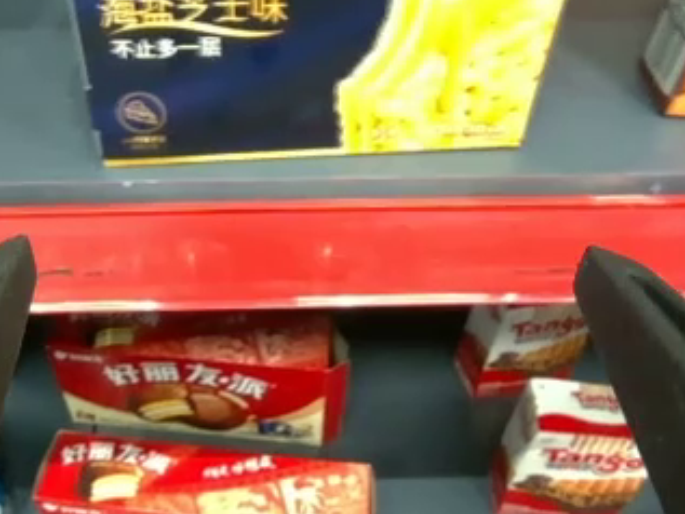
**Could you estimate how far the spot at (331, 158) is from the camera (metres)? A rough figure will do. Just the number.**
0.27

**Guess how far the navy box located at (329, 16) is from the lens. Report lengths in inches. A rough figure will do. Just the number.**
9

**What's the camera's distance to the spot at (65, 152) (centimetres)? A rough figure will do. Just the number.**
27

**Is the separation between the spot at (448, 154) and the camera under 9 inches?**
no

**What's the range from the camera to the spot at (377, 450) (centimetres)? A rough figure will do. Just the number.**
66

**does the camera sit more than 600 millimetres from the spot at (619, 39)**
no

